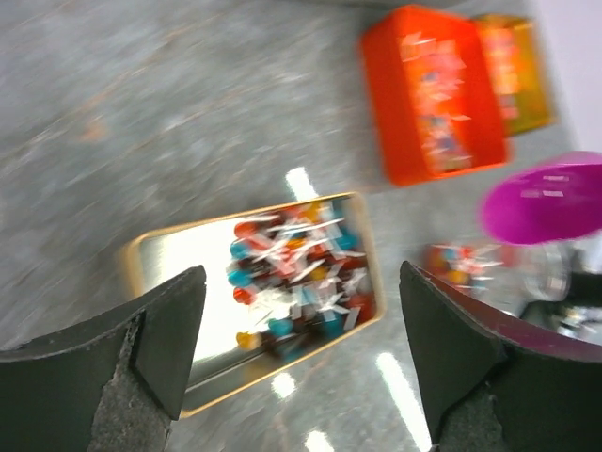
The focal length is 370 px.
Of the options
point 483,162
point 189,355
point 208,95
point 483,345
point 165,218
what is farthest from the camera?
point 483,162

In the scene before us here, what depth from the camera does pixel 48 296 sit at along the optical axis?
8.99 inches

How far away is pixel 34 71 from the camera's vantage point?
235 mm

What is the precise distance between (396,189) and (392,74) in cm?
12.4

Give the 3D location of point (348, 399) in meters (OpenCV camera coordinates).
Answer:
(0.041, 0.167, 0.357)

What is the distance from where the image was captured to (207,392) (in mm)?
253

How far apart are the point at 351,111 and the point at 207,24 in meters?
0.16

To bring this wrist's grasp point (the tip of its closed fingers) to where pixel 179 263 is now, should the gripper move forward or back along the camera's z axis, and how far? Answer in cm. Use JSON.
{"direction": "forward", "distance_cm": 12.6}

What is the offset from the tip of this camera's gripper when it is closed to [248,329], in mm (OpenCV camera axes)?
(-45, 64, 150)

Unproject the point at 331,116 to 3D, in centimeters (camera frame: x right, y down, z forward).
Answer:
(2.6, -11.4, 37.8)

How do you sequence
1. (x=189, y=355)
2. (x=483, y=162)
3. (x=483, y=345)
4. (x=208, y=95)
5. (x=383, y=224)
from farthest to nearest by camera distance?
(x=483, y=162) → (x=383, y=224) → (x=208, y=95) → (x=189, y=355) → (x=483, y=345)

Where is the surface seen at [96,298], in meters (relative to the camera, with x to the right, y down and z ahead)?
(-0.140, 0.047, 0.243)

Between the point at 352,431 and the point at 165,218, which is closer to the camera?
the point at 165,218

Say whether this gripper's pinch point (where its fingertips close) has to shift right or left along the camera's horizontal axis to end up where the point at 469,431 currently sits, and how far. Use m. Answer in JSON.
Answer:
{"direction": "right", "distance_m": 0.039}

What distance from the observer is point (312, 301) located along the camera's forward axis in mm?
324

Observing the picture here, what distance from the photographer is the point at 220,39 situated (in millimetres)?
313

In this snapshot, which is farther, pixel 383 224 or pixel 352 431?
pixel 383 224

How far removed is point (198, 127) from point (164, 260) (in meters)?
0.11

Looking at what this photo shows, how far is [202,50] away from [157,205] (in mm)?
136

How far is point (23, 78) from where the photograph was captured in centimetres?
23.2

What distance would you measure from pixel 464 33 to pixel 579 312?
54.2 cm

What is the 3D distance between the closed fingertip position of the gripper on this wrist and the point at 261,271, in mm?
156

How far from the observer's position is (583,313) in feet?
2.24

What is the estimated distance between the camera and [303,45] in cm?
36.6

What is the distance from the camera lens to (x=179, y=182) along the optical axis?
0.28 meters

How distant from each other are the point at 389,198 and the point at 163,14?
0.28 m
